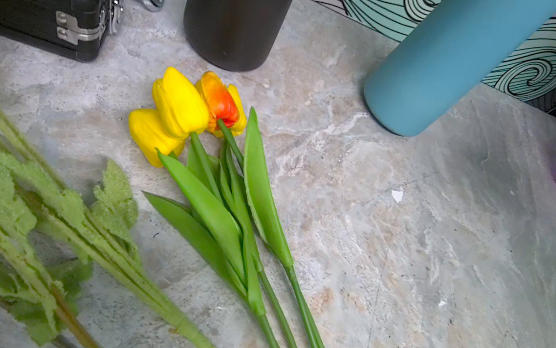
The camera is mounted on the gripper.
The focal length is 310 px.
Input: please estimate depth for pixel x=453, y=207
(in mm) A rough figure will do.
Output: 410 mm
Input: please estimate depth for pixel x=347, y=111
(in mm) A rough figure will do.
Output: 407 mm
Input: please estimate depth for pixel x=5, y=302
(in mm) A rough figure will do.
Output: 159 mm
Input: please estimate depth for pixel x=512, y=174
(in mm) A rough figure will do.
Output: 527 mm
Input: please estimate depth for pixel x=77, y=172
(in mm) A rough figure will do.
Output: 218 mm
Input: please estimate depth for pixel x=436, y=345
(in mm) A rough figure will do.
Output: 291 mm
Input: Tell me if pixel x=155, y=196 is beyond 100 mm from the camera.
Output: yes
